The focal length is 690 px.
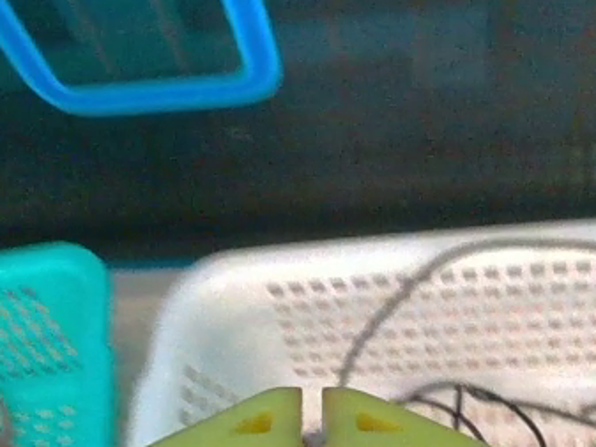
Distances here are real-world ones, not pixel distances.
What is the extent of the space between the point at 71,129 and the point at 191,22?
4.37 inches

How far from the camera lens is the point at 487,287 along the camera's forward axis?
33.5 cm

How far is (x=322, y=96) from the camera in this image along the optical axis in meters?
0.340

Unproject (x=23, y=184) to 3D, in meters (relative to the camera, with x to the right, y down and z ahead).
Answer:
(-0.168, -0.024, 0.426)

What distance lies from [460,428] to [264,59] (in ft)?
0.713

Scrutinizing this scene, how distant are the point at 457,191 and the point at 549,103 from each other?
3.24 inches

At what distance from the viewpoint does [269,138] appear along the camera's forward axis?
1.218ft

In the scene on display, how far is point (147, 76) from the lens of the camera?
33.8 cm

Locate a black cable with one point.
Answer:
(570, 244)

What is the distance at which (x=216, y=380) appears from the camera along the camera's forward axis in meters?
0.342

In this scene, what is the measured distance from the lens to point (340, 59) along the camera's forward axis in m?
0.318

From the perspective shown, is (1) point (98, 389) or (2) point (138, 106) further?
(2) point (138, 106)

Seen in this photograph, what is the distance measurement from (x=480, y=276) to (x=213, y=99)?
15.7cm

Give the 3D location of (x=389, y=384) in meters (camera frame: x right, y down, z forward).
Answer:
(0.051, 0.089, 0.391)

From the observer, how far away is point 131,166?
40.1 cm

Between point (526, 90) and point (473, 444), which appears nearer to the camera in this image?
point (473, 444)

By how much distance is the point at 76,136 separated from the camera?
383 mm

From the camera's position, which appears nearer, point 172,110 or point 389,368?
point 172,110
